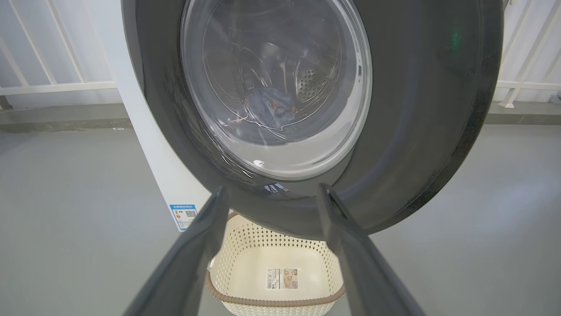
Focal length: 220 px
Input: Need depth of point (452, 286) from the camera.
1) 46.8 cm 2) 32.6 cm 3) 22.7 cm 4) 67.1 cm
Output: 1)
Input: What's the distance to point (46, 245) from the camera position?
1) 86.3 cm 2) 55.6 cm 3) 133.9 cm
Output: 2)
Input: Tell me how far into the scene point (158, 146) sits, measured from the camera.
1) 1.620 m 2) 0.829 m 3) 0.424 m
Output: 3)
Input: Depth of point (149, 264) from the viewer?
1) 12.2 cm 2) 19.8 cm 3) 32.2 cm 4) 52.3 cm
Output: 4)
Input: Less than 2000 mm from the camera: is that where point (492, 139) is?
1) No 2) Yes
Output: 2)
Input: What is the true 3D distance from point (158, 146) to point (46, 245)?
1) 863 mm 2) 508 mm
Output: 2)
